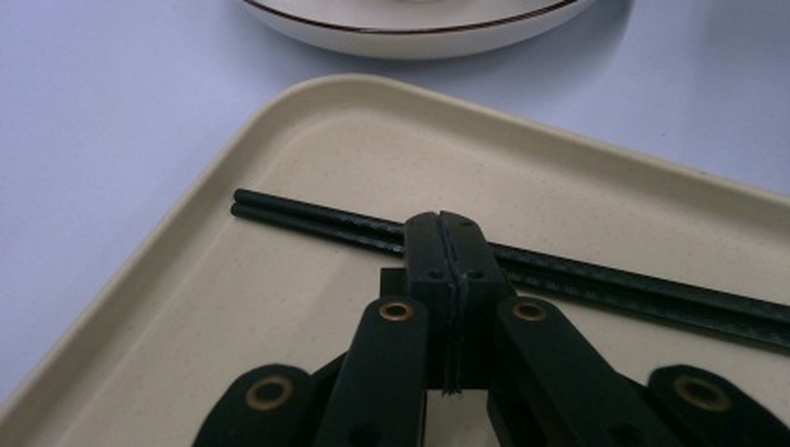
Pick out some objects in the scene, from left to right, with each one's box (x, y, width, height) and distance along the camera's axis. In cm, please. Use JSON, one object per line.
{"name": "beige plastic tray", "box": [0, 76, 790, 371], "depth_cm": 11.2}
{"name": "black chopstick", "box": [231, 190, 559, 160], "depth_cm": 9.9}

